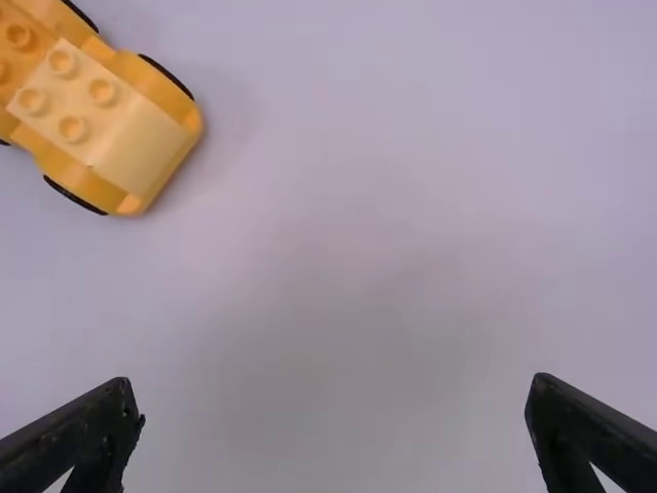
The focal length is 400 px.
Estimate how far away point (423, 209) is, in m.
0.185
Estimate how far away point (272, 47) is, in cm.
18.0
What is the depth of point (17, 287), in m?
0.167
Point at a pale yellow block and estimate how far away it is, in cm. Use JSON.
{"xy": [72, 102], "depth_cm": 13.5}
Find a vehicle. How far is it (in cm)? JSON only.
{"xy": [108, 123], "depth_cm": 13.8}
